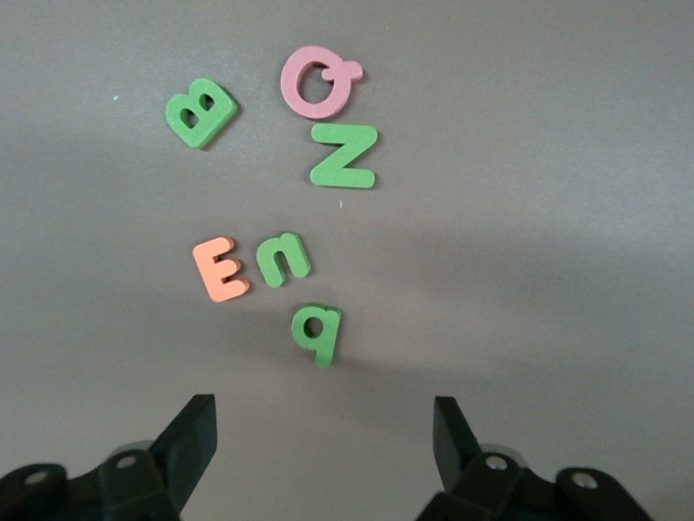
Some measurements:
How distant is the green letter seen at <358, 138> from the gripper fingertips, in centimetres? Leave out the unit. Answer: 13.0
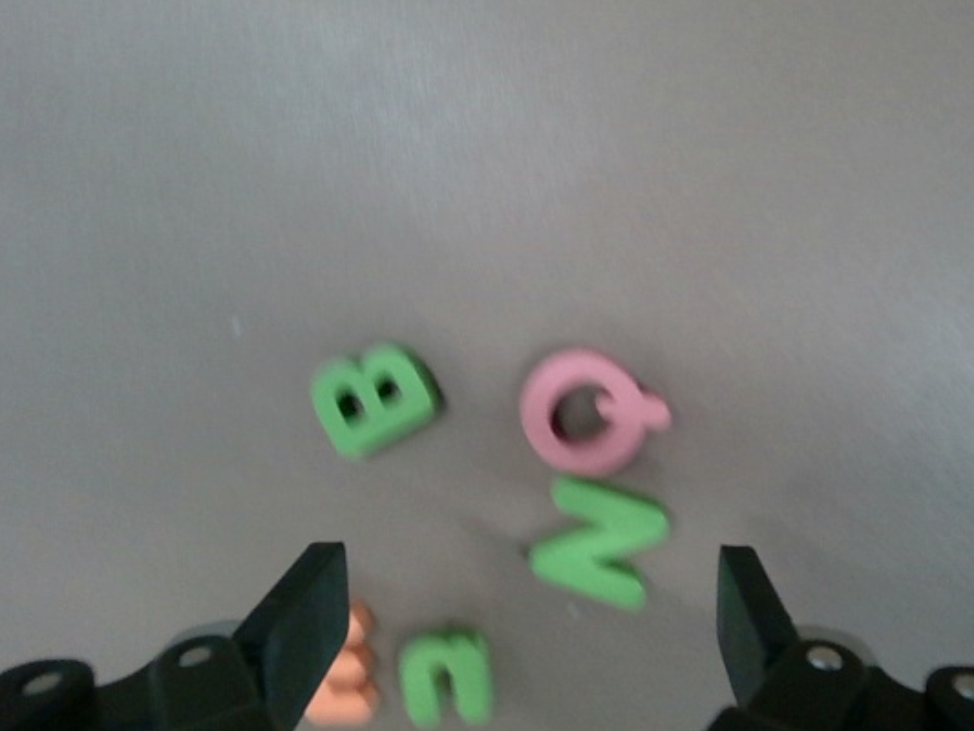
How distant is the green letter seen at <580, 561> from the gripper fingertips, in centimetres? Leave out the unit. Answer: 3.3
